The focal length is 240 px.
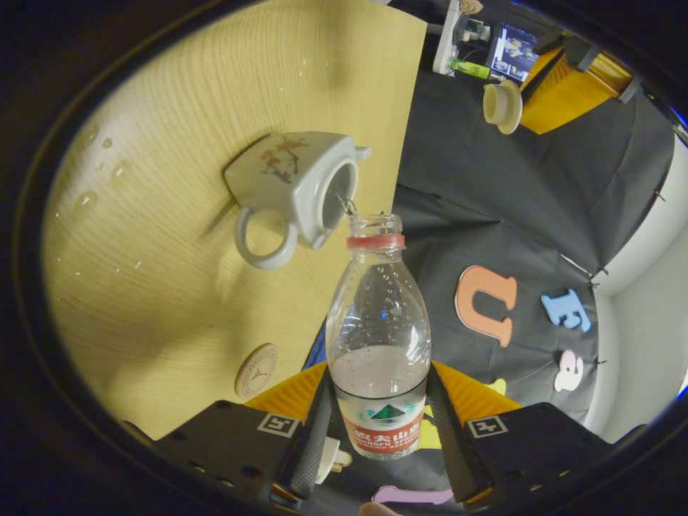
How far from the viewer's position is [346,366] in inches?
4.33

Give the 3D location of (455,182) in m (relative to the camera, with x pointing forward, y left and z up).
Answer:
(0.850, -0.441, 0.366)

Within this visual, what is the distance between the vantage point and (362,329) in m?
0.110

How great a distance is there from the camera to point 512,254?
29.60 inches

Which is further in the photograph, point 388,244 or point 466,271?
point 466,271

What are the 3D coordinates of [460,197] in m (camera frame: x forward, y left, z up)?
(0.840, -0.454, 0.289)

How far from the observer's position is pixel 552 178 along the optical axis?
0.746 m

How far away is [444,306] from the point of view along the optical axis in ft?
2.387

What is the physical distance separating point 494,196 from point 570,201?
48.0 cm

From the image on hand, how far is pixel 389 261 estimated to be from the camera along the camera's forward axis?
4.56 inches

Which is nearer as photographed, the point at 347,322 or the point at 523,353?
the point at 347,322

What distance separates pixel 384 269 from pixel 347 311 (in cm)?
3.0

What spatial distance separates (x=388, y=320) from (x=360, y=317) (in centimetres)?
1.4

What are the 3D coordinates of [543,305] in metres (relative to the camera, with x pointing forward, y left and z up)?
(0.657, -0.766, -0.192)

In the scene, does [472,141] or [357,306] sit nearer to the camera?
[357,306]

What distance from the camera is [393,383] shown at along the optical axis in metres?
0.103

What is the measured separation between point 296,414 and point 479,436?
78mm

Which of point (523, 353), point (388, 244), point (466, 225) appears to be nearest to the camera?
point (388, 244)

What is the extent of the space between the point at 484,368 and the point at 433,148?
997 millimetres

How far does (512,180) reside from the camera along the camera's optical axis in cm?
79.3

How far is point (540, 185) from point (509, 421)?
1.193 m

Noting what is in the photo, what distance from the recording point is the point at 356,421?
0.110 m

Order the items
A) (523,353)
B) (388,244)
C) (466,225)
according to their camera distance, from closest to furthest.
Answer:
(388,244), (523,353), (466,225)
